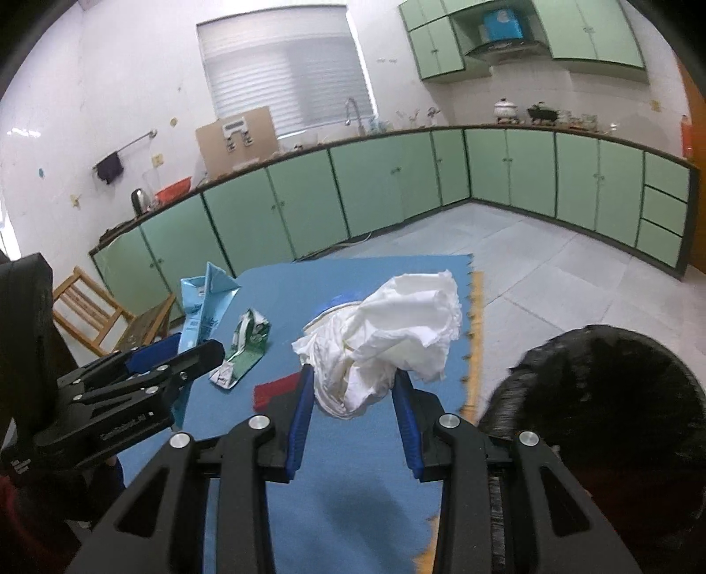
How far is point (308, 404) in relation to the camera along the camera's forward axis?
0.093 meters

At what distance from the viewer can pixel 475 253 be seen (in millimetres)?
1565

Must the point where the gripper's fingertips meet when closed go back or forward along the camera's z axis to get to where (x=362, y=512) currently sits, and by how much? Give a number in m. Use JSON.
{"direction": "forward", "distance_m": 0.050}

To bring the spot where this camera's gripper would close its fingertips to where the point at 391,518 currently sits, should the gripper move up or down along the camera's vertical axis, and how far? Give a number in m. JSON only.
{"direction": "down", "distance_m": 0.144}

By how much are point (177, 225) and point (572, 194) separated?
9.089 feet

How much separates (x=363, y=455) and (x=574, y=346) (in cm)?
26.2

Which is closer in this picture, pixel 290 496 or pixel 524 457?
pixel 524 457

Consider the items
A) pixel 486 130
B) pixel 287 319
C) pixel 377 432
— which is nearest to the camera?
pixel 377 432

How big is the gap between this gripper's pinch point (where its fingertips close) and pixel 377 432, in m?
0.152

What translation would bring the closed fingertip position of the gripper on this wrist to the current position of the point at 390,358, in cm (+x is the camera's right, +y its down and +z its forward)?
(1.4, -1.3, -2.3)

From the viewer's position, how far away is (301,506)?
0.629 feet

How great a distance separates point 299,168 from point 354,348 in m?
1.795

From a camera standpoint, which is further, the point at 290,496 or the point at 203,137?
the point at 203,137

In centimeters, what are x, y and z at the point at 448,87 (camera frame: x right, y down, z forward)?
(114.3, -254.4, 234.4)

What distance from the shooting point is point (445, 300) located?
0.334 ft

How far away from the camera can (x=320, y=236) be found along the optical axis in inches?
75.10

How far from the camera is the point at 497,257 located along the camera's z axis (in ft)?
4.806

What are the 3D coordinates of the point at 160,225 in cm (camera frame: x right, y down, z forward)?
(-119.4, -46.5, 132.3)

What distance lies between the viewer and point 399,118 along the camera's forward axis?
7.512 feet

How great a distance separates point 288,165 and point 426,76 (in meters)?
2.029

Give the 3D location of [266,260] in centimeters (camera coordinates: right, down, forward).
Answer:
(-60.2, -27.8, 179.5)

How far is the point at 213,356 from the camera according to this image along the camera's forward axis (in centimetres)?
14.8

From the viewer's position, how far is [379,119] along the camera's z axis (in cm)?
222.2

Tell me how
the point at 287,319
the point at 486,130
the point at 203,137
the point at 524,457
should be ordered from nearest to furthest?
the point at 524,457 → the point at 287,319 → the point at 203,137 → the point at 486,130

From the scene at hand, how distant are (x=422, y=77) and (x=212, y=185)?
2.492 m

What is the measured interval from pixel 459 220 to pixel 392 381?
2.262 m
